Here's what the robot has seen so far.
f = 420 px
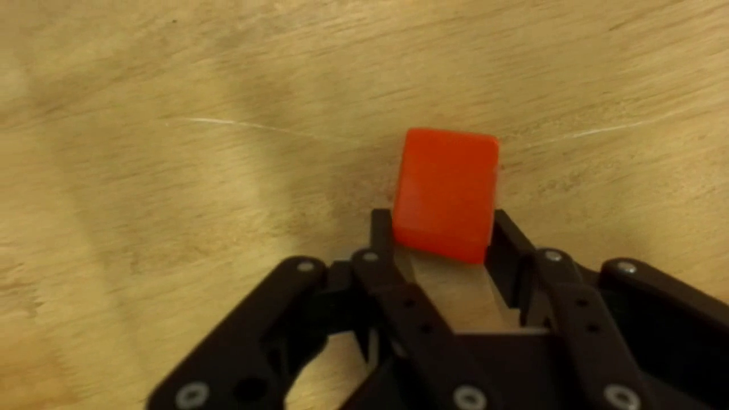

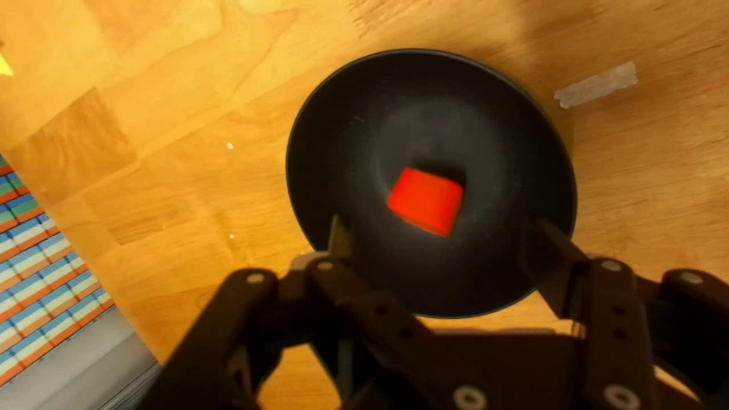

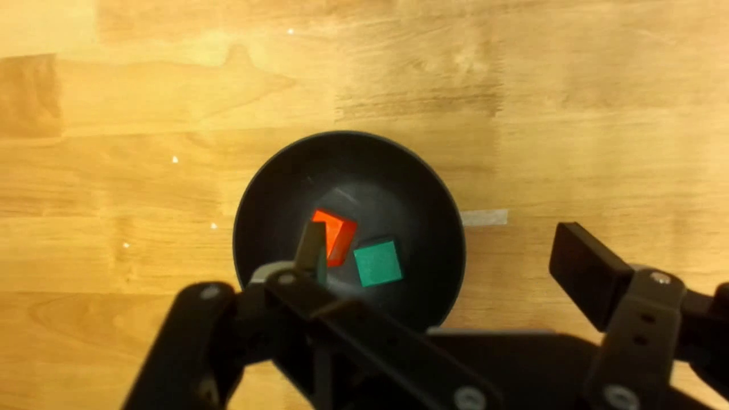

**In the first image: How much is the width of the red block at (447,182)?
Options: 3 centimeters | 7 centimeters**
3 centimeters

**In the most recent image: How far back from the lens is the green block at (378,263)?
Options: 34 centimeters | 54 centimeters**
34 centimeters

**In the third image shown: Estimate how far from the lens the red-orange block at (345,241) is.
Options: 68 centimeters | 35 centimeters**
35 centimeters

